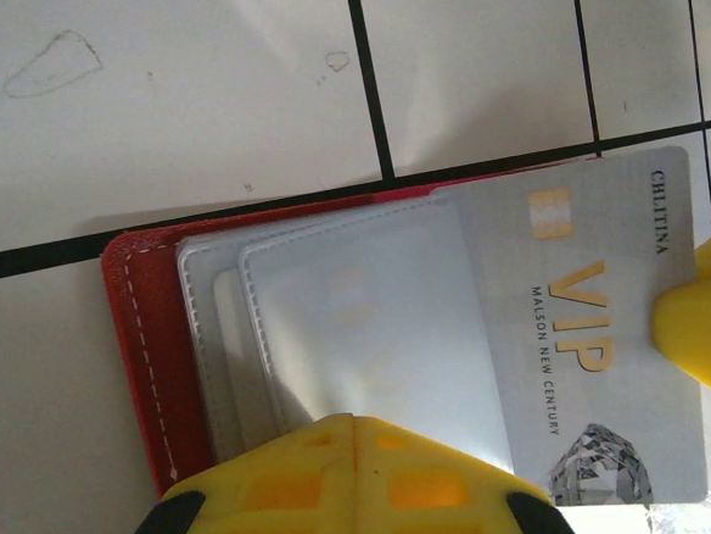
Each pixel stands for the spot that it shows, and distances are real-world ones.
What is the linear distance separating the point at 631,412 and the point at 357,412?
67 mm

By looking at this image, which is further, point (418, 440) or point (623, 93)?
point (623, 93)

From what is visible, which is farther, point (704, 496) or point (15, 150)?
point (704, 496)

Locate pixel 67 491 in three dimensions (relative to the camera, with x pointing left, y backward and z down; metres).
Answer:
(0.047, -0.076, 0.036)

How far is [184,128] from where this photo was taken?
8.7 cm

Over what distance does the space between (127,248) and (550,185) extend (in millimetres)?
85

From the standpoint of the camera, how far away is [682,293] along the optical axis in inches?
3.98

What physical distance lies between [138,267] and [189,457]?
0.033m

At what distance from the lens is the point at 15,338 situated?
7.2 centimetres

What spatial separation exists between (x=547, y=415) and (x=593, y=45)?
13.3cm

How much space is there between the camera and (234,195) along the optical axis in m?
0.093

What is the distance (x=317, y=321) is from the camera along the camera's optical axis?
0.090 m

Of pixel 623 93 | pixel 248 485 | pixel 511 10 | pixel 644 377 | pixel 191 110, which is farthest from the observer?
pixel 623 93

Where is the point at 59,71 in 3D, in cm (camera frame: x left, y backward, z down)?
(4.8, -7.6, -3.2)

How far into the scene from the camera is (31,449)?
0.239 ft

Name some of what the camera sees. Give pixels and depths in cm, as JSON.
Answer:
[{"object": "VIP card", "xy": [575, 338], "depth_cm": 11.3}]

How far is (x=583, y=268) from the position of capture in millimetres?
108

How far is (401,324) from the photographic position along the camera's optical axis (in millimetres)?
101
